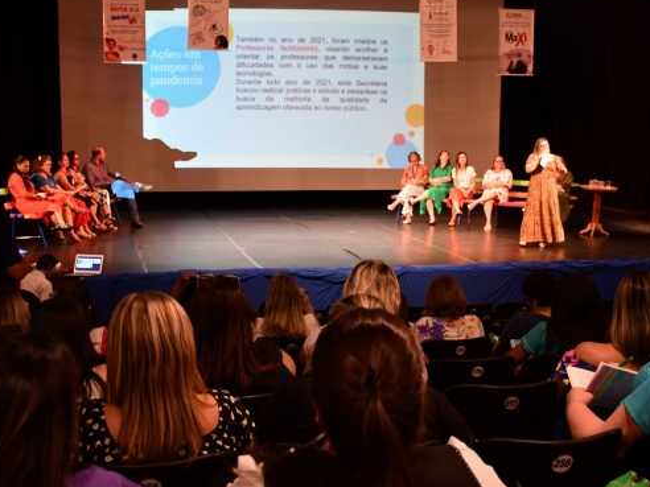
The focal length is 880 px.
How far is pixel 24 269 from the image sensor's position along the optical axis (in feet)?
16.1

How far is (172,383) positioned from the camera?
220 centimetres

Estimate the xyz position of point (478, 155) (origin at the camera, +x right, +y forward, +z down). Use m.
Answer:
(2.31, 13.13, -1.33)

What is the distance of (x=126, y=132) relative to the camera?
12.1 meters

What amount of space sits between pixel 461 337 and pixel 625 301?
5.49ft

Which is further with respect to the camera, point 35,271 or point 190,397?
point 35,271

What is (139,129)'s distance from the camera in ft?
39.7

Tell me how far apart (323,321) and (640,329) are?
2893mm

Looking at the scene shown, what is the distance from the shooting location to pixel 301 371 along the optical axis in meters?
3.74

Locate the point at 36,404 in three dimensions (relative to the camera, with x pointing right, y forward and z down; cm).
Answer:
(-39, 123, 22)

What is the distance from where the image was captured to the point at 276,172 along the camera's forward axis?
1250cm

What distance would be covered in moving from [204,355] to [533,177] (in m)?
7.09

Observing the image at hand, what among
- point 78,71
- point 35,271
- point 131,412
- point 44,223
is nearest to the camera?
point 131,412

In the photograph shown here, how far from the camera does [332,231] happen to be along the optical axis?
1048 centimetres

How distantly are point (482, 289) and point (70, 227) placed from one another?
4.39 metres

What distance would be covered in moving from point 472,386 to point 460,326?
5.01 ft

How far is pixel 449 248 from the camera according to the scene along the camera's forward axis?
8975 millimetres

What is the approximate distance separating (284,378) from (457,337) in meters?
1.57

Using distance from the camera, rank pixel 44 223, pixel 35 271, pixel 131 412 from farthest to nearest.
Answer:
pixel 44 223 > pixel 35 271 > pixel 131 412

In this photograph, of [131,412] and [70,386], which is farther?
[131,412]

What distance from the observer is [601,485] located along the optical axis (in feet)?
7.81

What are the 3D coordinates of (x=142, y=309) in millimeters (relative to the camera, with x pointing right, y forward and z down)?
(-453, 2221, 164)

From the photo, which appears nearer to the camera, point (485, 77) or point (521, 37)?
point (521, 37)
